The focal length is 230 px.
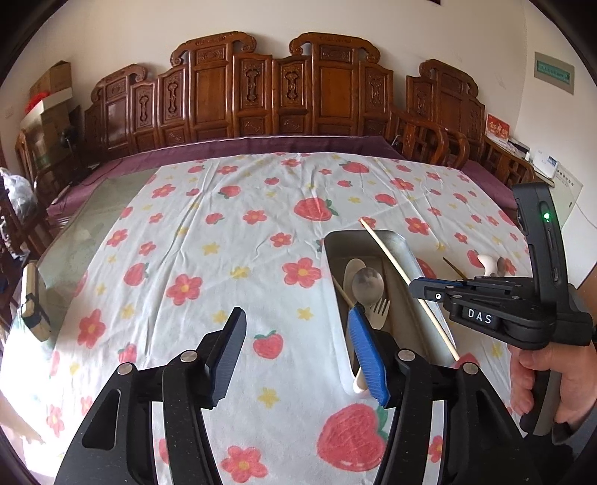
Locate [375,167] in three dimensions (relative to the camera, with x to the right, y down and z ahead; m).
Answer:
(0.222, -0.249, 0.601)

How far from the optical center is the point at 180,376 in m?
0.06

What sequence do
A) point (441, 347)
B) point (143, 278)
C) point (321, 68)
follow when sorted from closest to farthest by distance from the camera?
point (441, 347) < point (143, 278) < point (321, 68)

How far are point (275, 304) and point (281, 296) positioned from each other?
15 millimetres

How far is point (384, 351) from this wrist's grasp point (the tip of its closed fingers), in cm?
6.0

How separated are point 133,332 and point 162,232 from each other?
0.686ft

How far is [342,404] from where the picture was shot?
199 mm

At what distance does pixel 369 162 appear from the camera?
0.63 metres

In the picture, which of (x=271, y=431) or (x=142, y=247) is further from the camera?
(x=142, y=247)

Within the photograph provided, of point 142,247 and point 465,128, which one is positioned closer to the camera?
point 142,247

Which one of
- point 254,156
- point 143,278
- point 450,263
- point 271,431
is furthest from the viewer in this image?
point 254,156

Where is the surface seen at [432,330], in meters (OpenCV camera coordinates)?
(0.165, 0.094, 0.237)

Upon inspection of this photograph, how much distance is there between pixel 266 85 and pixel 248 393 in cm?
133.2

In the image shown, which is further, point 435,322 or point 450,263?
point 450,263

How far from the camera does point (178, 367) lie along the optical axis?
69 millimetres

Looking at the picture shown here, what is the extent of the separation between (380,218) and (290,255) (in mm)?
201

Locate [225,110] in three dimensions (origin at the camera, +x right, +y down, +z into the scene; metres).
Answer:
(-0.402, -0.798, 1.052)

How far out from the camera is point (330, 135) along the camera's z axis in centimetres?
115.3

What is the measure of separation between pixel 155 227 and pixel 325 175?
0.41 metres

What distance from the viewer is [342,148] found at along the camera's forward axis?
99.5 centimetres

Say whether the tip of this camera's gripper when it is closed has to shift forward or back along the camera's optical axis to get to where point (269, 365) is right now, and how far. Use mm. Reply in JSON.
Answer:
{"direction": "forward", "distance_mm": 99}

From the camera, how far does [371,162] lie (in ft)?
2.06

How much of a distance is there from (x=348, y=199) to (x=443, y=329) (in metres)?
0.34

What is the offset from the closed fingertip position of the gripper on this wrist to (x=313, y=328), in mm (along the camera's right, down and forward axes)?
(19, 54, 134)

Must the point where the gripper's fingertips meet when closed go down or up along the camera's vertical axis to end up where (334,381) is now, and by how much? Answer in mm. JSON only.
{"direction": "down", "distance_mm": 101}

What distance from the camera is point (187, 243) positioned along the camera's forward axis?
0.36 meters

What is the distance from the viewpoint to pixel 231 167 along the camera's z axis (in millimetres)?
570
